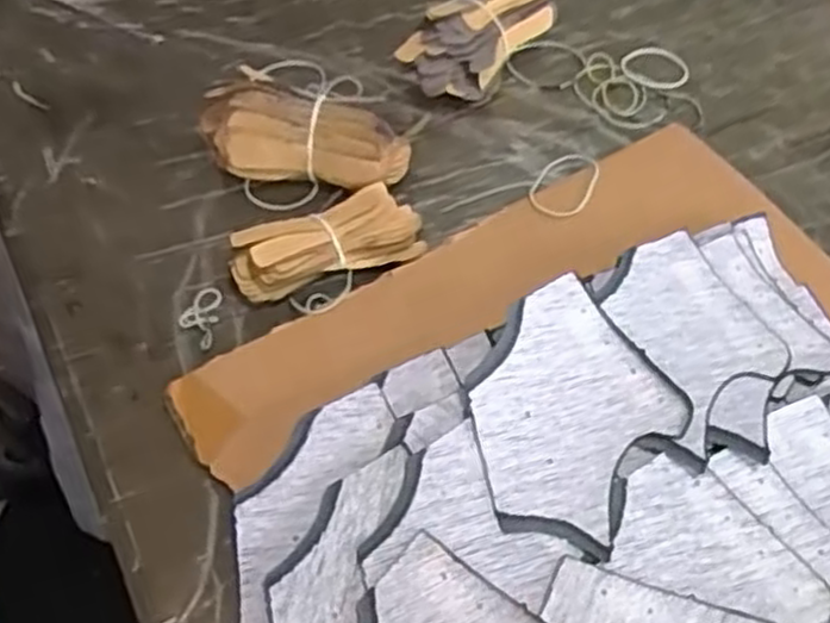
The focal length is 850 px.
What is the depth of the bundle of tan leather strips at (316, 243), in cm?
49.2
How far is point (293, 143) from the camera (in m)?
0.497
